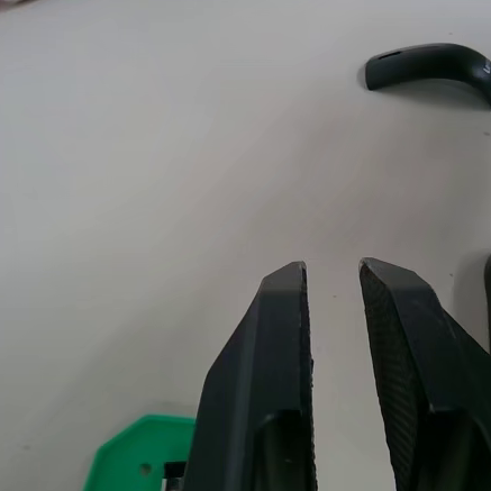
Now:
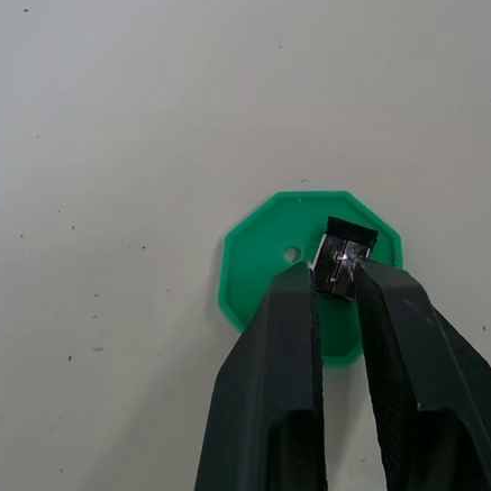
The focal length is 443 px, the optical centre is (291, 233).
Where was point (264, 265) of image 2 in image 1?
[122, 476]
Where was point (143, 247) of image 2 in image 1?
[34, 445]
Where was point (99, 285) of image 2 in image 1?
out of view
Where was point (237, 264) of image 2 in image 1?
[102, 473]
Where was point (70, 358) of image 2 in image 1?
out of view
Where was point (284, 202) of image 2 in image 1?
[151, 422]
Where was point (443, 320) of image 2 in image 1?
on the gripper
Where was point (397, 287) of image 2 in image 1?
on the gripper
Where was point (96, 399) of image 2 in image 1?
out of view
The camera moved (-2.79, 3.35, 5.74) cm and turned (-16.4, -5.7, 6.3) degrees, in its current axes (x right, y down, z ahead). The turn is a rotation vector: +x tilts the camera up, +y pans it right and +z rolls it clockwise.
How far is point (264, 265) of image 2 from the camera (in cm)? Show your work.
In image 1: (122, 476)
Lens distortion: small
With the camera's turn undone = (122, 476) rotated by (16.4, 5.7, -6.3) degrees = (203, 338)
Parallax in y = 338 - 265 = 73 px
Pixels from centre = 338 - 233 = 105 px
Depth = (focal length * move down - pixels from centre * move ahead) / parallax = (443 * 3.35 - 105 * 5.74) / 73 = (1484.05 - 602.7) / 73 = 881.35 / 73 = 12.1 cm
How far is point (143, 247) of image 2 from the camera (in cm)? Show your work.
In image 1: (34, 445)
Lens distortion: small
With the camera's turn undone = (34, 445) rotated by (16.4, 5.7, -6.3) degrees = (124, 319)
Parallax in y = 319 - 247 = 72 px
Pixels from centre = 319 - 233 = 86 px
Depth = (focal length * move down - pixels from centre * move ahead) / parallax = (443 * 3.35 - 86 * 5.74) / 72 = (1484.05 - 493.64) / 72 = 990.41 / 72 = 13.8 cm
